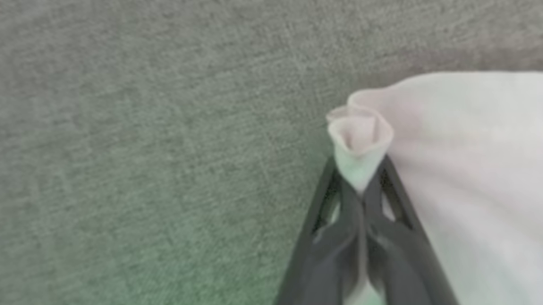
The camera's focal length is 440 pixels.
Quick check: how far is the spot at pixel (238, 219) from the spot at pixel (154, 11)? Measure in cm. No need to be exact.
approximately 6 cm
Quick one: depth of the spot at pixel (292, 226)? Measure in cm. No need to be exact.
approximately 12 cm
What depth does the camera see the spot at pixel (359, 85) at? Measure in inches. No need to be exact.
approximately 5 in
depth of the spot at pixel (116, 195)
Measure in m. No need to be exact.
approximately 0.13 m
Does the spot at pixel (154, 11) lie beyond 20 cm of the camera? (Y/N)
N
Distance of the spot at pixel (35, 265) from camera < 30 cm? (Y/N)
Y
